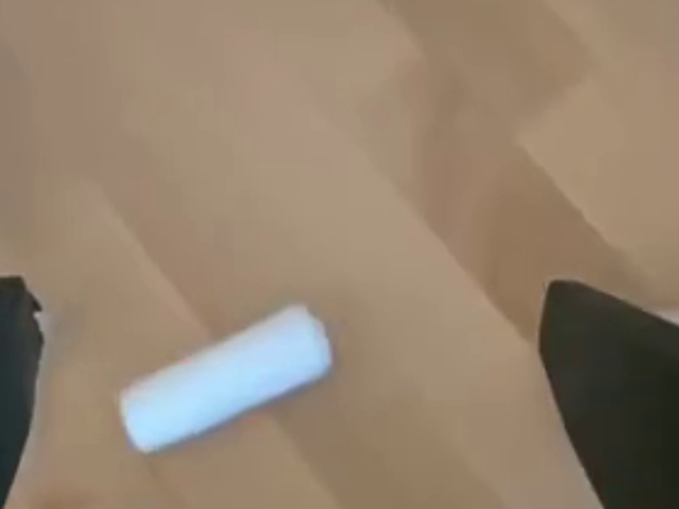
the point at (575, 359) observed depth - 11 cm
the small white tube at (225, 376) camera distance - 29 cm
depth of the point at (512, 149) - 32 cm
